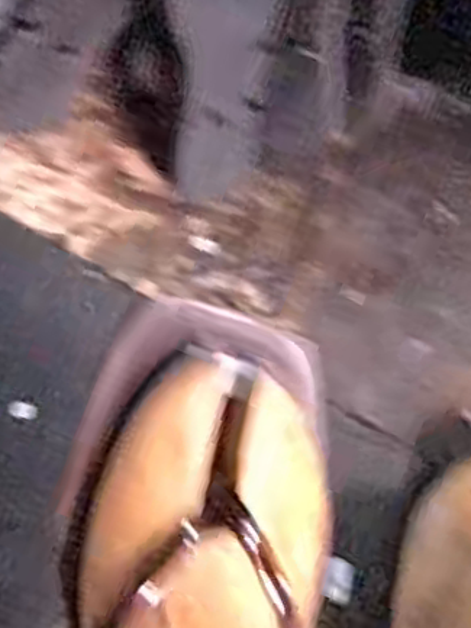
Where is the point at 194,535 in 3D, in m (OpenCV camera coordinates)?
(-0.013, 0.070, 0.290)

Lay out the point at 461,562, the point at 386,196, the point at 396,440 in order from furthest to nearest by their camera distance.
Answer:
the point at 386,196 > the point at 396,440 > the point at 461,562

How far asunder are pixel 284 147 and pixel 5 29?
22.7 centimetres

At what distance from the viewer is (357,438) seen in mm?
620

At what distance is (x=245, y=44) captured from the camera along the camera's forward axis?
636 millimetres

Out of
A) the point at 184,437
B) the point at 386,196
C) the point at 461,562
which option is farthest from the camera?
the point at 386,196

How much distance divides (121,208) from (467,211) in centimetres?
25.7

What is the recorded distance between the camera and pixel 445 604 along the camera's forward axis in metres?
0.522

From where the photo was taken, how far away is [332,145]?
2.215ft

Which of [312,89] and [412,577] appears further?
[312,89]

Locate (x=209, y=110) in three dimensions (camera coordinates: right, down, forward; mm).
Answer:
(-18, -140, 647)

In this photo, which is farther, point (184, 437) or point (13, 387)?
point (13, 387)

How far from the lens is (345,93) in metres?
0.664

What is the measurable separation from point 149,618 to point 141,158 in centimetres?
49.8

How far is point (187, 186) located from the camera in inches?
26.07

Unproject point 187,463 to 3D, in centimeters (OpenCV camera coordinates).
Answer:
(-1.5, 4.8, 29.4)

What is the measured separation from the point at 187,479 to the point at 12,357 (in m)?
0.382

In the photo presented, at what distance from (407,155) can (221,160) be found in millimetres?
136

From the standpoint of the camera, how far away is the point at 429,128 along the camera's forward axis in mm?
677

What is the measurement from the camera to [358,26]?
649 mm

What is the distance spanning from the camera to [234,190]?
673 mm
